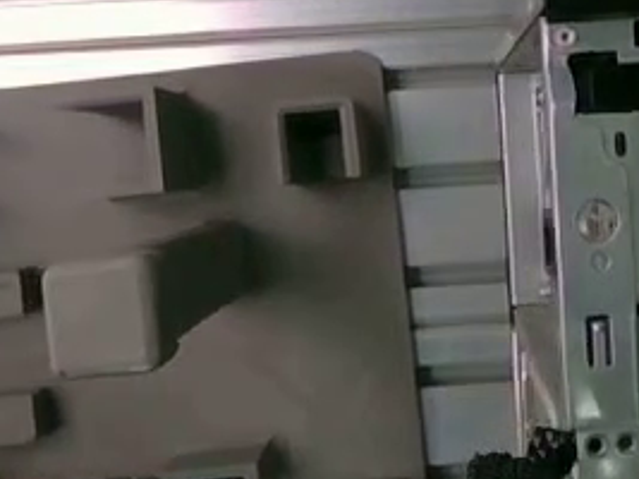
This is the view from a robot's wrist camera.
Q1. Camera-to-spot at pixel (357, 235) range?
A) 37.8 cm
B) 17.9 cm
A1. A) 37.8 cm

Q2. How far are the spot at pixel (348, 389) and the spot at pixel (338, 475) from each other?
A) 3.4 cm
B) 5.2 cm
C) 11.9 cm
D) 7.8 cm
A2. A) 3.4 cm

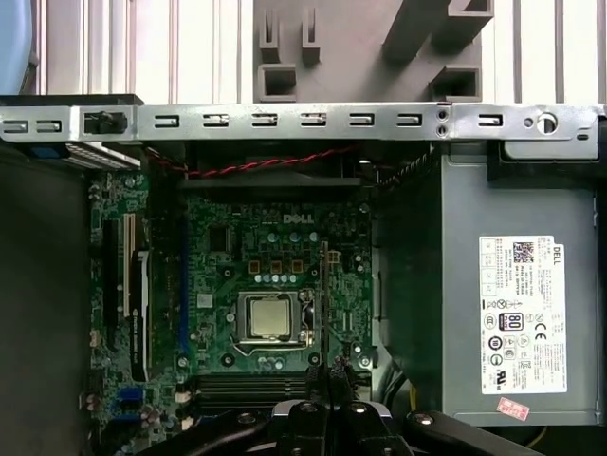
Q3. Camera-to-spot at pixel (333, 37) range?
A) 33.7 cm
B) 22.5 cm
C) 15.0 cm
A3. A) 33.7 cm

Q4. How far are the spot at pixel (86, 269) and the spot at pixel (7, 212) from each other?
A) 6.7 cm
B) 3.0 cm
C) 10.1 cm
D) 4.5 cm
A4. C) 10.1 cm

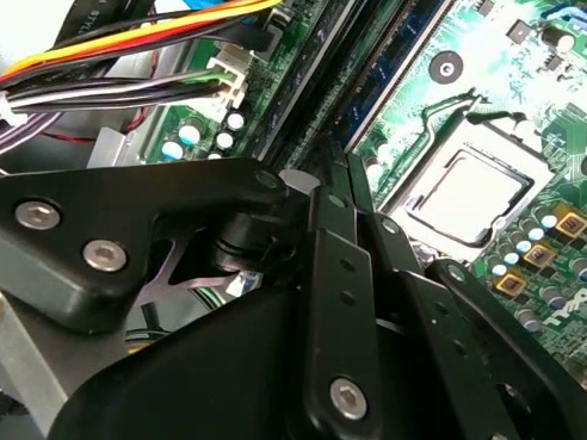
Q5. Camera-to-spot at pixel (66, 79) range?
A) 58.7 cm
B) 5.6 cm
C) 26.8 cm
D) 12.2 cm
A5. D) 12.2 cm

Q6. How far are the spot at pixel (178, 340) and the spot at pixel (91, 327) from each other?
A6. 1.4 cm

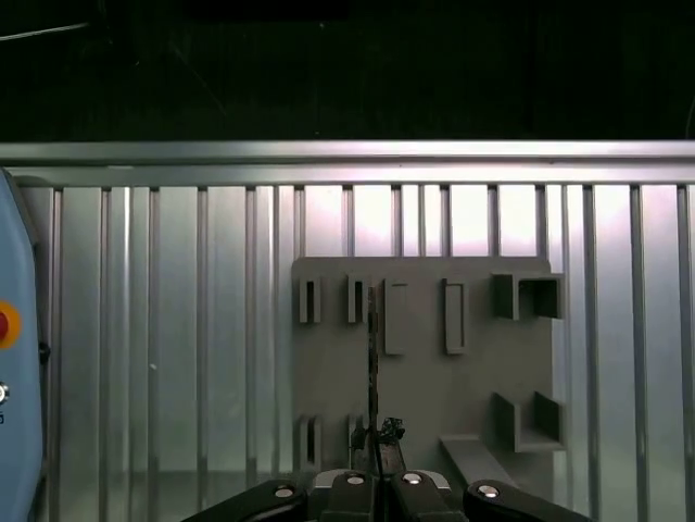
Q7. Camera-to-spot at pixel (620, 260) range?
A) 58.9 cm
B) 165.9 cm
C) 35.1 cm
D) 98.9 cm
A7. C) 35.1 cm

Q8. How far are the spot at pixel (124, 243) and the spot at pixel (293, 472) from each other?
A) 16.1 cm
B) 11.3 cm
C) 7.9 cm
D) 23.0 cm
A8. D) 23.0 cm

